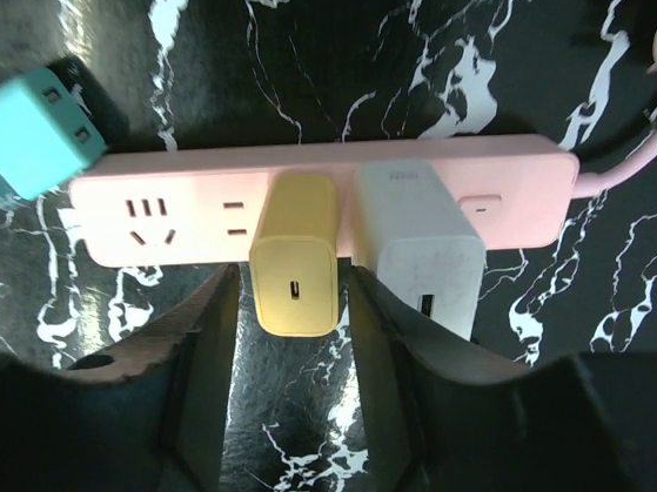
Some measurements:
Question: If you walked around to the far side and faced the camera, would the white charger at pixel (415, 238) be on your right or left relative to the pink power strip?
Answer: left

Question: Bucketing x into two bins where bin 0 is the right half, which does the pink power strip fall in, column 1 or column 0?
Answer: column 1

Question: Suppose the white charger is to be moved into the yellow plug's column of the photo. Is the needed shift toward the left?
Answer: yes

